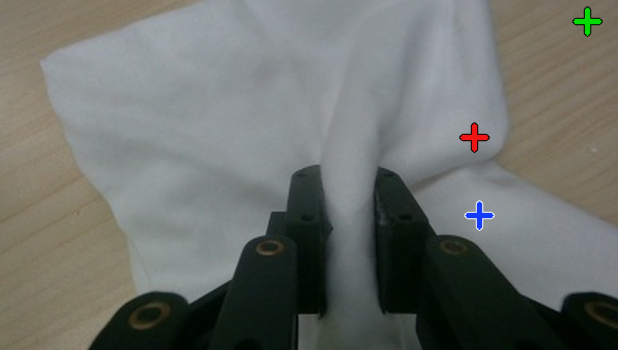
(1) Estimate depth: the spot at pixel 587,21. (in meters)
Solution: 0.143
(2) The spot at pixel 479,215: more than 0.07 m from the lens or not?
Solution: Yep
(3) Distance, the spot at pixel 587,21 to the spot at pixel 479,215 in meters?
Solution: 0.117
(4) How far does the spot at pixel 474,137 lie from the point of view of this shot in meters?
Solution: 0.100
